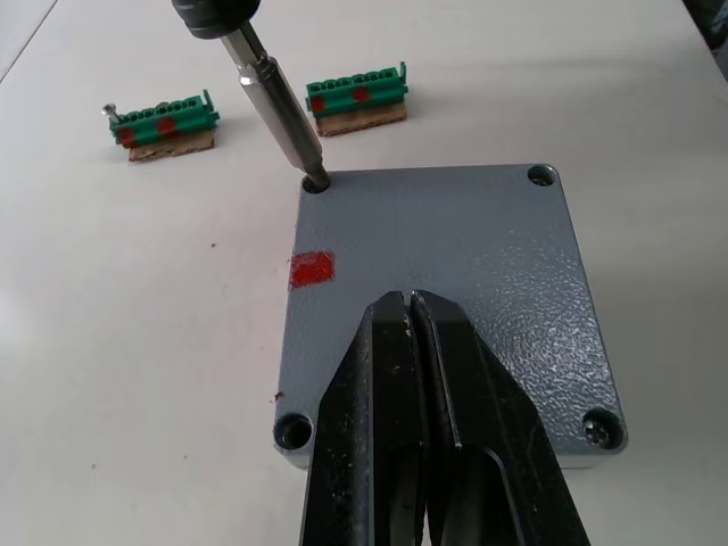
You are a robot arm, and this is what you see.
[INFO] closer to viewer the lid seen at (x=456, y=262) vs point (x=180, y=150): The lid seen at (x=456, y=262).
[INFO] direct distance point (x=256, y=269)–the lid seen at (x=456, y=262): 98 millimetres.
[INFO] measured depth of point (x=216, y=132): 223 millimetres.
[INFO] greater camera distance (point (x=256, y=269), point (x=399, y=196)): Point (x=256, y=269).
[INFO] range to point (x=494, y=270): 108 millimetres.
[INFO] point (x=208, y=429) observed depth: 150 millimetres.
